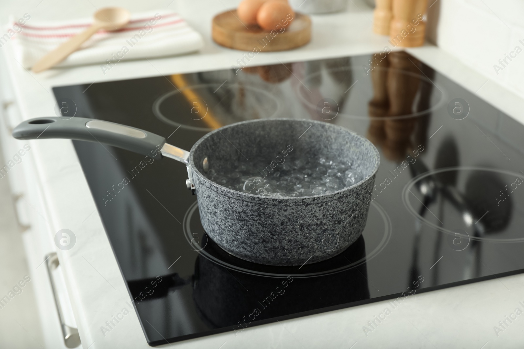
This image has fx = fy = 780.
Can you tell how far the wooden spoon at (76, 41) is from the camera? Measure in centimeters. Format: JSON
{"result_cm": 101.9}

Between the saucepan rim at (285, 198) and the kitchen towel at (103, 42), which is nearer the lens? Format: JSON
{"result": "saucepan rim"}

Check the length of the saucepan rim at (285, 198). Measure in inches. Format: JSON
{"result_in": 6.1}

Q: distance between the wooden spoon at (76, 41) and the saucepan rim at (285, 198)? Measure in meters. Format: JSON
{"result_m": 0.543}

